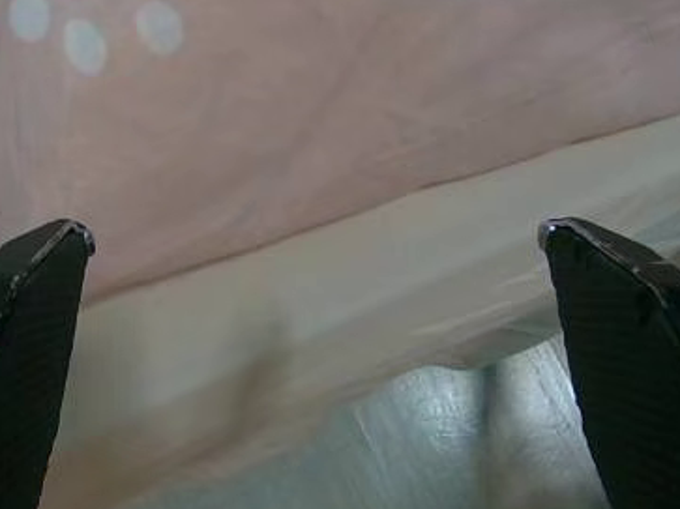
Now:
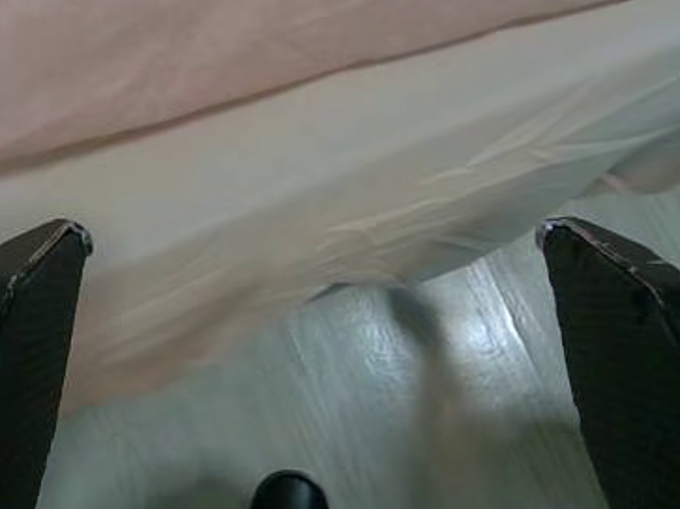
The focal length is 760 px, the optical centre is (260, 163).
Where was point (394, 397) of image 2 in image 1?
[460, 475]
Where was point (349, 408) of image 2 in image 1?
[416, 487]
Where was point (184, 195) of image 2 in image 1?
[277, 308]
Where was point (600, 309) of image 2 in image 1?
on the gripper
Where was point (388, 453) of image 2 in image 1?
out of view
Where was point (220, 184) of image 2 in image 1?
[309, 297]
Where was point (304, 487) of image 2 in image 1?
out of view
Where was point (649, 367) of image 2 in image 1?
on the gripper
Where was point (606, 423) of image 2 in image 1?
on the gripper
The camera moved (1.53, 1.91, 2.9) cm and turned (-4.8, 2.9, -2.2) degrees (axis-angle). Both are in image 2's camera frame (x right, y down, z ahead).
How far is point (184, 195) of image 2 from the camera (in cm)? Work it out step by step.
In image 1: (277, 308)
Lens distortion: small
Without the rotation = (277, 308) rotated by (4.8, -2.9, 2.2) degrees = (234, 243)
Shift in x = 234 - 184 = 50 px
Pixels from centre = 234 - 260 = -26 px
Depth = (focal length · move right - pixels from centre · move ahead) / shift = (760 · 1.53 - (-26) · 2.9) / 50 = (1162.8 - (-75.4)) / 50 = 1238.2 / 50 = 24.8 cm
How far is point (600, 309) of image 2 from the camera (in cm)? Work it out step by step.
In image 1: it moves with the camera, so can't triangulate
Estimated depth ≈ 9.2 cm
